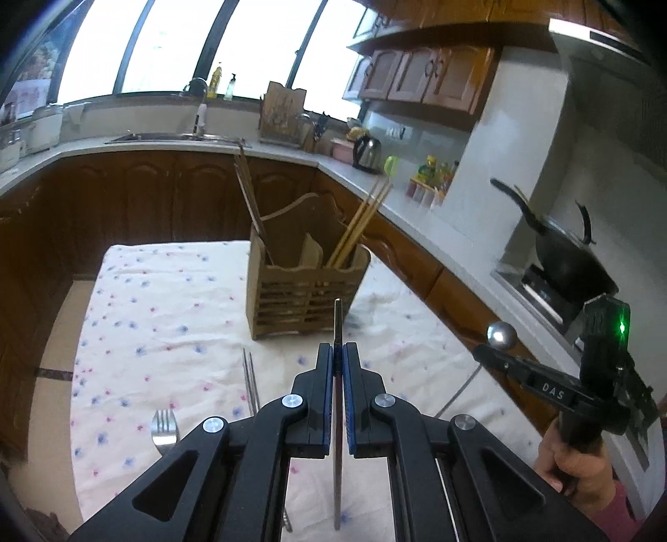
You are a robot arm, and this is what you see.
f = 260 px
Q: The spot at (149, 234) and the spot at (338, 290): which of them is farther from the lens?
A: The spot at (149, 234)
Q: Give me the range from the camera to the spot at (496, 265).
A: 68.0 centimeters
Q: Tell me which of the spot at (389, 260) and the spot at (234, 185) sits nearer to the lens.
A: The spot at (389, 260)
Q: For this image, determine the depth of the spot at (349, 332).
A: 39.9 centimeters
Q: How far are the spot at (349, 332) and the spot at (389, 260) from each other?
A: 42.6 centimeters
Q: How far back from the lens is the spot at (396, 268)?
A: 74.9 centimeters
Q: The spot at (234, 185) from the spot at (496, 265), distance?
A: 116.3 centimeters
